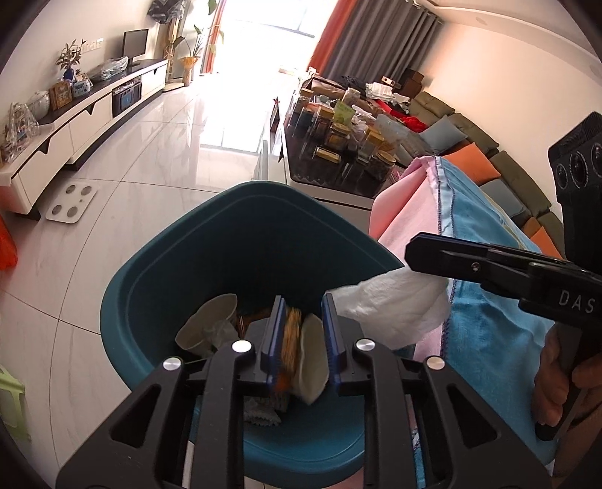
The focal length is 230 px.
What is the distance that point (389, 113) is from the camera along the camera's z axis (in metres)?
2.123

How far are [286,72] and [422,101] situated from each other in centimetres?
219.4

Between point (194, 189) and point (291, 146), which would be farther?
point (194, 189)

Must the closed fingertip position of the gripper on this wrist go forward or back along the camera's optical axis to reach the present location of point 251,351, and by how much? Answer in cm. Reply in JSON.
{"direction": "back", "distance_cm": 5.5}

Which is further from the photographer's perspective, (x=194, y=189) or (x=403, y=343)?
(x=194, y=189)

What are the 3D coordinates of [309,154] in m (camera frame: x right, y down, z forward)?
(0.015, -0.338, 0.858)

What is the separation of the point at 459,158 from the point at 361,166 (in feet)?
4.471

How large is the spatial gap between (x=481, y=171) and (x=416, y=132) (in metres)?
0.830

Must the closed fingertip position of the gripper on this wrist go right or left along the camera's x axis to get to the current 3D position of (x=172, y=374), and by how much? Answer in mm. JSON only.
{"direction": "left", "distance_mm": 44}

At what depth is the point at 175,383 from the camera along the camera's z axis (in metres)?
0.055

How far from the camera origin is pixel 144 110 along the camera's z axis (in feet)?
4.803

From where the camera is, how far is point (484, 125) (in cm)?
164.3

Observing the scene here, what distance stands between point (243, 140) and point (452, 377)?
5.848 ft

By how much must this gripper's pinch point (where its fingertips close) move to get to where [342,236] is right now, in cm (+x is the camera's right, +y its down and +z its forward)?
(3.3, -3.9, 7.3)

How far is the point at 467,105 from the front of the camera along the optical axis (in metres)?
1.837

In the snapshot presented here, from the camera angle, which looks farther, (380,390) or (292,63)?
(292,63)

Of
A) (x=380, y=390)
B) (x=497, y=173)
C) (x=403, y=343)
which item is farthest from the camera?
(x=497, y=173)

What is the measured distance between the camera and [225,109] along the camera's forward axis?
1865mm

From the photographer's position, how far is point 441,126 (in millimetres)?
1821

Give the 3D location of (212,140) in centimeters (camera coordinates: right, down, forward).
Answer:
(-66.2, -71.8, 144.9)

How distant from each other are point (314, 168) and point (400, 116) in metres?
2.027

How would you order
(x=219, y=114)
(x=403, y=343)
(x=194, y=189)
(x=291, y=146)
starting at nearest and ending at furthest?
1. (x=403, y=343)
2. (x=291, y=146)
3. (x=194, y=189)
4. (x=219, y=114)

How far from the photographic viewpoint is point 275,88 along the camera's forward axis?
2.758 m

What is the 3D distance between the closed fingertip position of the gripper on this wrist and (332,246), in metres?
0.091

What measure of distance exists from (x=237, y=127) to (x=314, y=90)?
771 mm

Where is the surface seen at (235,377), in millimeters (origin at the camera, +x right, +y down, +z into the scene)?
(-22, 44, 62)

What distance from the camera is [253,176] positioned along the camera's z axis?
1.319 meters
